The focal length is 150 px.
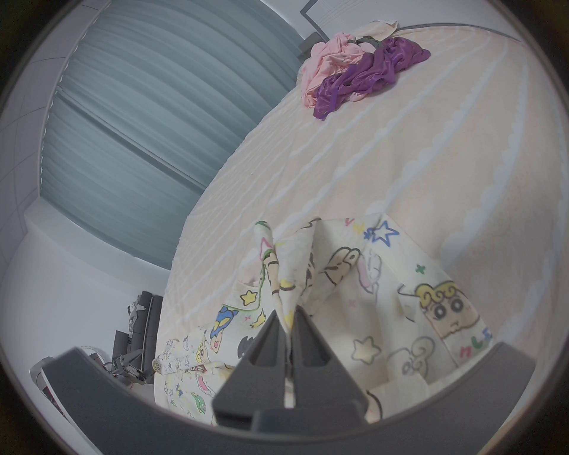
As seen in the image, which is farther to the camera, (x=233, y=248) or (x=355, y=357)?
(x=233, y=248)

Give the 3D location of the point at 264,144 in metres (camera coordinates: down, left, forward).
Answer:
(-0.310, 0.071, 0.530)

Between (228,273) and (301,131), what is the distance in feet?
1.199

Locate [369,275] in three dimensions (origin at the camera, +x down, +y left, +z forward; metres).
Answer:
(0.038, -0.068, 0.108)

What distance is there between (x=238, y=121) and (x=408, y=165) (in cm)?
147.2

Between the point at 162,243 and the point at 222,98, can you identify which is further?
the point at 162,243

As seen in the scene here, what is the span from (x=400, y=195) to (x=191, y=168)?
1653 mm

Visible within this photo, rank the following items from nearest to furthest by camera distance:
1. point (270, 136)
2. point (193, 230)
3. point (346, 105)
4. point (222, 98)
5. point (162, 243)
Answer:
1. point (346, 105)
2. point (270, 136)
3. point (193, 230)
4. point (222, 98)
5. point (162, 243)

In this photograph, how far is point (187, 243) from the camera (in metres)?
0.748

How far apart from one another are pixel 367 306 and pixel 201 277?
0.404 meters

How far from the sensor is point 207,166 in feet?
4.413

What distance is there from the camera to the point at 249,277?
20.8 centimetres

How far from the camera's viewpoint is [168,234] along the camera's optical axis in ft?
5.464

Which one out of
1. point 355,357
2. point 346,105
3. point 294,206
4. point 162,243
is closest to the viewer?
point 355,357

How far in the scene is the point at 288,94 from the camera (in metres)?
0.842

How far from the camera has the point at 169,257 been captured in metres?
1.891

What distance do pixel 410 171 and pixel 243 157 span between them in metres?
0.709

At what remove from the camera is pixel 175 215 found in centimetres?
154.3

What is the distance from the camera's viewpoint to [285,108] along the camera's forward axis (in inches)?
24.89

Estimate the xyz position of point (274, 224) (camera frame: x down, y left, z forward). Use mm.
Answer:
(-5, 15, 239)

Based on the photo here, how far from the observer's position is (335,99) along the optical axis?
26.6 cm

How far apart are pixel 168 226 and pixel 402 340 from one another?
7.003ft
